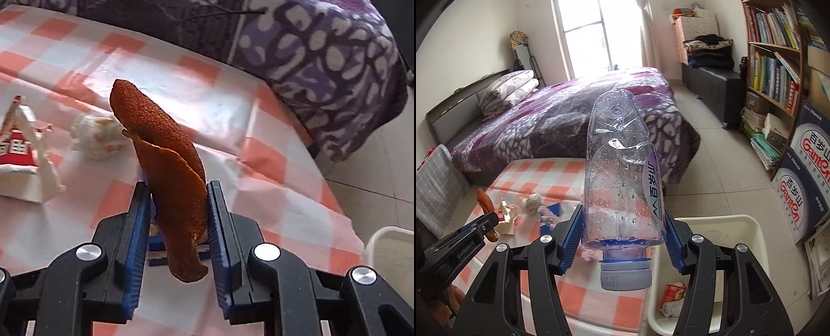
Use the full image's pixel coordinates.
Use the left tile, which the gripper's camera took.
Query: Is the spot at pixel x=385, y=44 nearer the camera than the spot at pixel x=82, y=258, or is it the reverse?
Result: spot at pixel x=82, y=258
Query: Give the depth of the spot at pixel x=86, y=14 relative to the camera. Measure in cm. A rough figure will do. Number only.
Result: 44
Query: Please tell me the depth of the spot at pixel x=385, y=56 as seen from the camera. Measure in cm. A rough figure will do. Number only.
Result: 44
